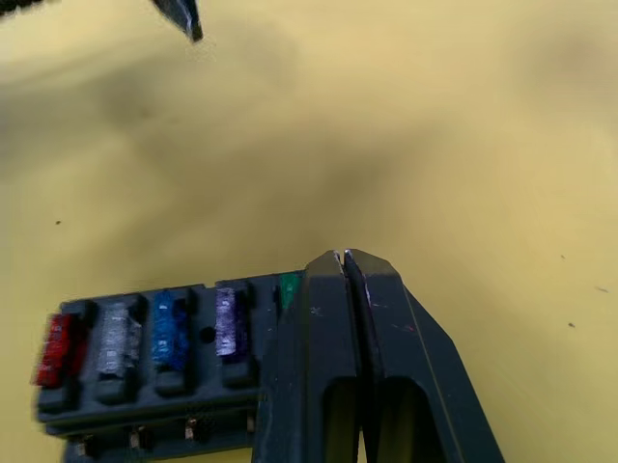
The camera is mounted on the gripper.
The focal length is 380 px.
Prompt: Which is farther away in this picture, the spot at pixel column 385, row 351 or the spot at pixel column 187, row 351?
Response: the spot at pixel column 187, row 351

Prompt: Depth check: is the spot at pixel column 433, row 334 in front of the spot at pixel column 241, row 378 from the camera's point of view? (yes/no)
Response: yes

Prompt: how far between the spot at pixel column 132, row 143 and the spot at pixel column 241, row 378
Response: 15.2 cm

